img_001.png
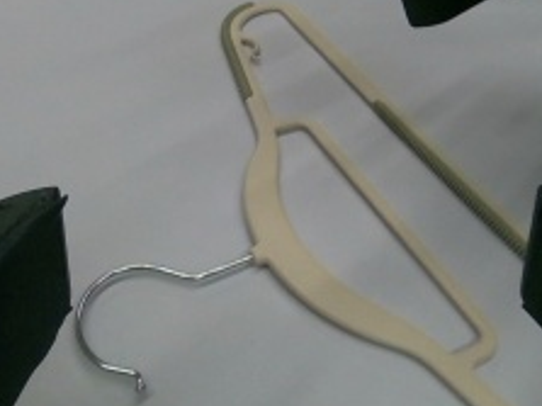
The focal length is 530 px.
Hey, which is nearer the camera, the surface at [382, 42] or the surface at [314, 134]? the surface at [314, 134]
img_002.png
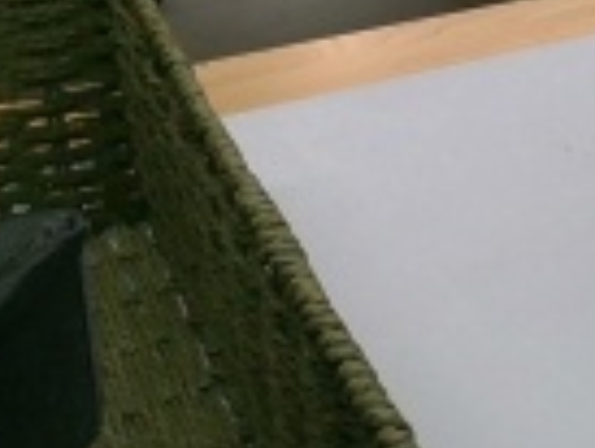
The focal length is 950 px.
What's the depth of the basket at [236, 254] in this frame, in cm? 23.8 cm
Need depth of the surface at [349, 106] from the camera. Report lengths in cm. 48.3 cm
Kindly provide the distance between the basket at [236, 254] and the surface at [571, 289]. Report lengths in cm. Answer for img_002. 17.6 cm
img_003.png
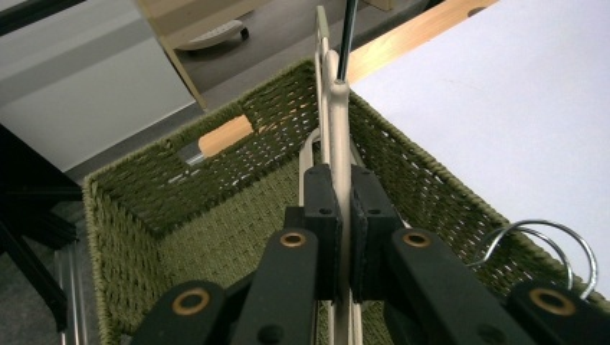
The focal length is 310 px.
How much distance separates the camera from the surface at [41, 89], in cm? 110.5 cm
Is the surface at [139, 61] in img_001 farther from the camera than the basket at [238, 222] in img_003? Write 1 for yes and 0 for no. 0
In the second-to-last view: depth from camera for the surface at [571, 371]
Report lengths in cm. 32.9 cm
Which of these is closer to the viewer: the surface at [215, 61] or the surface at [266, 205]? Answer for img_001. the surface at [266, 205]
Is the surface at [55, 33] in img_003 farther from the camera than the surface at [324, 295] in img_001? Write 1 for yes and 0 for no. 1
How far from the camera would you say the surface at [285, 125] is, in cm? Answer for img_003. 37.9 cm
